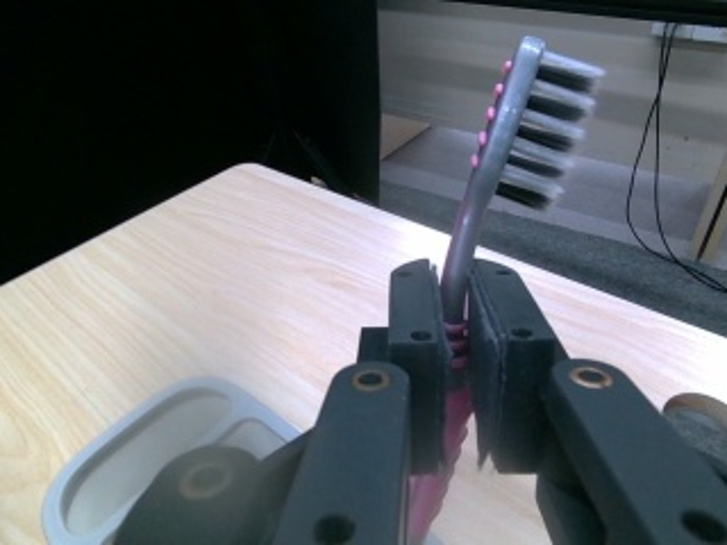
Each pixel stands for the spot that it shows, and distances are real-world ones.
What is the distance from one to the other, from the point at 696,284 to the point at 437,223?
81.4 cm

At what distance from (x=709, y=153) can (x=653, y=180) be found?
211mm

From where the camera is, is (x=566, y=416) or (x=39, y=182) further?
(x=39, y=182)

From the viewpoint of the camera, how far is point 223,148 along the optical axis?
1.285 meters

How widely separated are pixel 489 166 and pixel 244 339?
1.093ft

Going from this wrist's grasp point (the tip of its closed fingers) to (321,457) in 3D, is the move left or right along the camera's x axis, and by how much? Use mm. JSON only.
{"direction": "left", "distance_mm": 23}

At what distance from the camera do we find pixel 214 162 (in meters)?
1.273

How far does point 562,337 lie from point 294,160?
1282 mm

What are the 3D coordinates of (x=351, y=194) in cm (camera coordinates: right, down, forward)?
(-3.7, -25.0, 158.8)

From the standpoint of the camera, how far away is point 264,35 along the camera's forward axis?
124.6cm

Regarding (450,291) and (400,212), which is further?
(400,212)

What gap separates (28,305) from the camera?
464 mm

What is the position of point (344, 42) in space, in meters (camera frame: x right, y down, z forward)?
(-0.046, -0.578, 1.241)

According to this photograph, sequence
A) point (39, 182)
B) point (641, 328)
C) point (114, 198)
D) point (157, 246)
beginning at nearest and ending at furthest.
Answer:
point (641, 328) → point (157, 246) → point (39, 182) → point (114, 198)

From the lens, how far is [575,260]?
1484 millimetres

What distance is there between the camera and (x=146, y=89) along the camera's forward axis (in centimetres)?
108.8

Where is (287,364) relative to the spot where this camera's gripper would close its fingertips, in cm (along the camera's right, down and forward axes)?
(-7.4, 6.2, 26.0)

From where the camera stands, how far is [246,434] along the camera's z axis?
20.7 centimetres

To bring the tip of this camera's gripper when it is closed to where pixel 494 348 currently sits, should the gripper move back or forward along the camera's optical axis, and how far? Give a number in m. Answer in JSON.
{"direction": "back", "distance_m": 0.033}

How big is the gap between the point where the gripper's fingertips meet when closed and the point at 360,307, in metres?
0.299

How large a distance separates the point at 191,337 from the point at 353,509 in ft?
1.253

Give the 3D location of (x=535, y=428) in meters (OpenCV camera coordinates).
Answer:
(0.028, 0.025, 0.078)

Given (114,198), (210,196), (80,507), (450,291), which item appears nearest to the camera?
(450,291)

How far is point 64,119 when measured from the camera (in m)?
0.977

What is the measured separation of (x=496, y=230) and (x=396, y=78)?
621 mm

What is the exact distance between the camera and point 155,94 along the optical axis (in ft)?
3.639

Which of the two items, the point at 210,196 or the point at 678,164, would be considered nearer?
the point at 210,196
